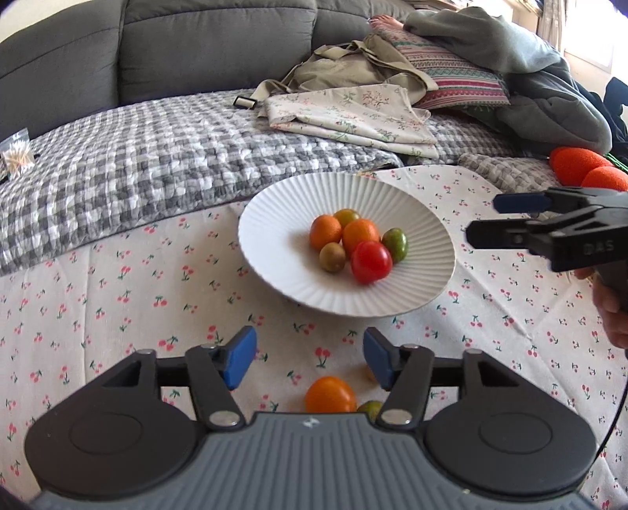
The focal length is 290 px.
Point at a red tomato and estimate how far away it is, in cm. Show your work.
Pixel: (371, 261)
Opposite edges: (362, 241), (377, 280)
Apparent size = √((377 − 362)² + (280 − 241)²) = 42 px
Actual size ≈ 3.6 cm
Depth = focal length × actual size ÷ apparent size = 290 × 3.6 ÷ 42 = 24.9 cm
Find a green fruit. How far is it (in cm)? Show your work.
Pixel: (395, 241)
Opposite edges: (388, 230), (404, 258)
Apparent size = √((404 − 388)² + (258 − 230)²) = 32 px
Actual size ≈ 3.1 cm
Depth = focal length × actual size ÷ apparent size = 290 × 3.1 ÷ 32 = 28.1 cm
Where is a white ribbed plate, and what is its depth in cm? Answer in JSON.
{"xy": [273, 231], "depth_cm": 29.2}
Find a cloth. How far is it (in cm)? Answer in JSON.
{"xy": [369, 115], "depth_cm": 51.8}
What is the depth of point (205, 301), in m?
0.252
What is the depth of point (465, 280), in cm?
29.4
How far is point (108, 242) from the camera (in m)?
0.291
